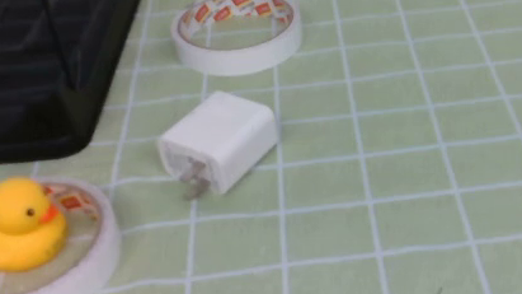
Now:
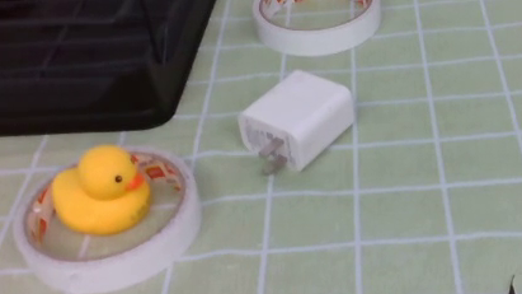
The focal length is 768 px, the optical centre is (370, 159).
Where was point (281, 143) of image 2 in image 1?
[202, 166]
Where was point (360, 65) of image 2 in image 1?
[283, 83]
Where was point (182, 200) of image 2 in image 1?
[99, 231]
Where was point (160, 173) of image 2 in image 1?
[77, 204]
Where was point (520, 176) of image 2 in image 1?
[444, 188]
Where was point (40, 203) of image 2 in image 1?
out of view
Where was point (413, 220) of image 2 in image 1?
[340, 238]
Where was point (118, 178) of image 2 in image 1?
[30, 212]
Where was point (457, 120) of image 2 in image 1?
[382, 135]
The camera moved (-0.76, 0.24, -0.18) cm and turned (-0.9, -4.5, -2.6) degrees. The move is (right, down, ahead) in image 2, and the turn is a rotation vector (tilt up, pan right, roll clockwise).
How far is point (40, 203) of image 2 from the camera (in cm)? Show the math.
Match in image 1: out of view, so can't triangulate
Depth by eye ≈ 38.5 cm
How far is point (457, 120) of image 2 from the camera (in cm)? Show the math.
Match in image 1: (382, 135)
Lens distortion: small
Corrected for the turn = (382, 135) rotated by (0.9, 4.5, 2.6) degrees = (444, 125)
Parallax in x = 444 − 457 = -13 px
Pixels from centre = 444 − 370 = 74 px
Depth = (focal length × move right − pixels from centre × move ahead) ÷ parallax = (768 × (-0.76) − 74 × (-0.18)) ÷ (-13) = (-583.68 − (-13.32)) ÷ (-13) = -570.36 ÷ (-13) = 43.9 cm
